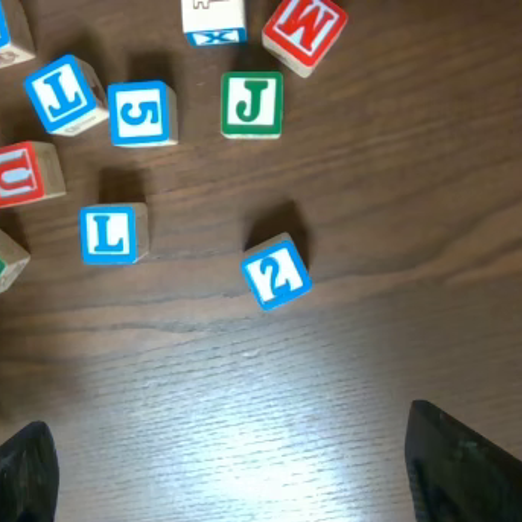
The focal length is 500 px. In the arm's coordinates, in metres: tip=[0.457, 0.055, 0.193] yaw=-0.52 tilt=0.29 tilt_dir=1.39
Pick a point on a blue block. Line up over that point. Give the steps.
Blue block: pixel (273, 267)
Going straight down, the gripper lands at: (249, 289)
Error right in the image ≈ 0.012 m
Error up in the image ≈ 0.013 m
Image right, in the arm's axes = (cos(yaw), sin(yaw)) = (cos(-0.52), sin(-0.52)) = (0.868, -0.497)
Image up, in the arm's axes = (-sin(yaw), cos(yaw)) = (0.497, 0.868)
Move = error right · image right + error up · image up = 0.012 · (0.868, -0.497) + 0.013 · (0.497, 0.868) = (0.017, 0.005) m
Goal = tip + move = (0.457, 0.055) + (0.017, 0.005) = (0.474, 0.060) m
Length of the move = √(0.017² + 0.005²) = 0.018 m
Lined up before the move (within 0.02 m)? 0.018 < 0.02, so yes
